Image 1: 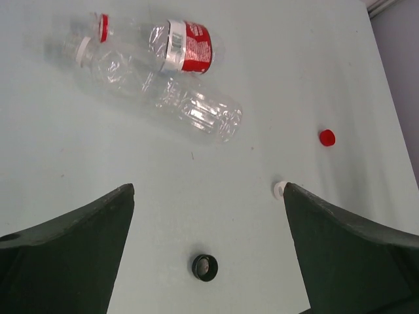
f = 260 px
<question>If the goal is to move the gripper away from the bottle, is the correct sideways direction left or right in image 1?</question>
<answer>Right</answer>
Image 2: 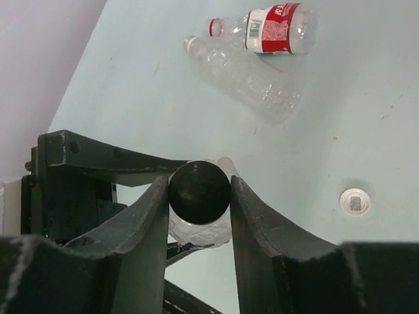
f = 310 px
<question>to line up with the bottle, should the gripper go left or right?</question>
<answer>Right</answer>
